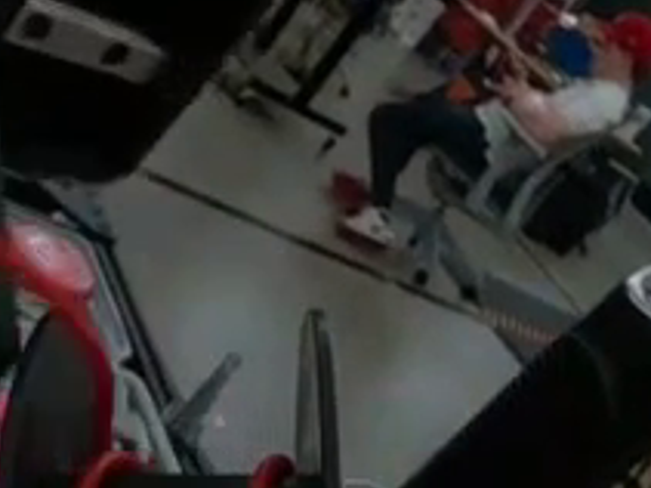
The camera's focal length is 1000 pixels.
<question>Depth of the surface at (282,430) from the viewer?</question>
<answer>About 239.6 cm.</answer>
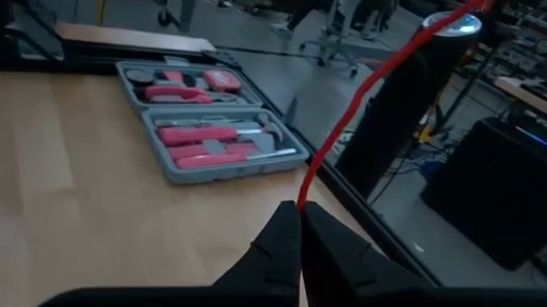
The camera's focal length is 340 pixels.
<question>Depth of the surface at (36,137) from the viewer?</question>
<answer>About 35.9 cm.</answer>
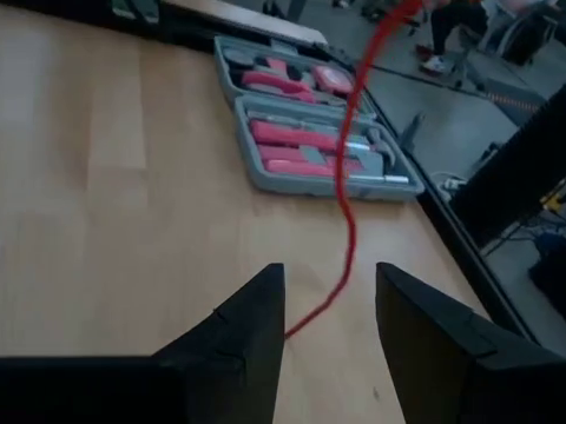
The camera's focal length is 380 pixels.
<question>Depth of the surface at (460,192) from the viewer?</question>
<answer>About 93.8 cm.</answer>
